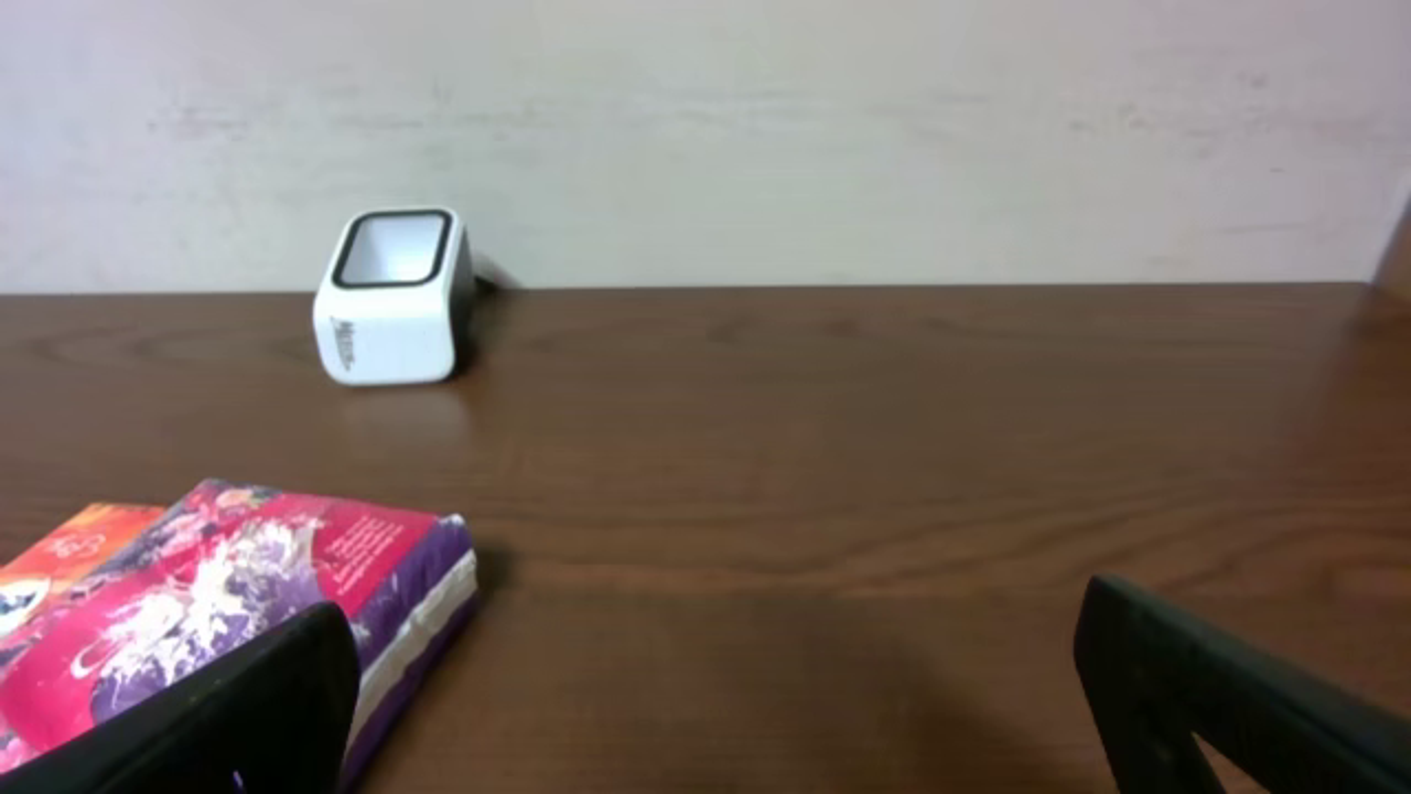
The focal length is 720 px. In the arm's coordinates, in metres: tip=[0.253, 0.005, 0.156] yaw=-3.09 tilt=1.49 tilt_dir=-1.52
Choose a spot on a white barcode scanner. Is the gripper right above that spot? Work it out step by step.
White barcode scanner: at (400, 279)
Where the gripper would land: below the image
Offset right in the image ≈ -0.203 m
Offset up in the image ≈ 0.383 m
Image right, in the arm's axes = (cos(yaw), sin(yaw)) = (cos(-3.09), sin(-3.09)) = (-0.999, -0.052)
Image up, in the arm's axes = (-sin(yaw), cos(yaw)) = (0.052, -0.999)
Move = offset right · image right + offset up · image up = -0.203 · (-0.999, -0.052) + 0.383 · (0.052, -0.999) = (0.223, -0.372) m
Target = tip + move = (0.253, 0.005) + (0.223, -0.372) = (0.476, -0.367) m
Length of the move = √(0.223² + (-0.372)²) = 0.434 m
Lined up (within 0.02 m)? 0.434 ≥ 0.02, so no
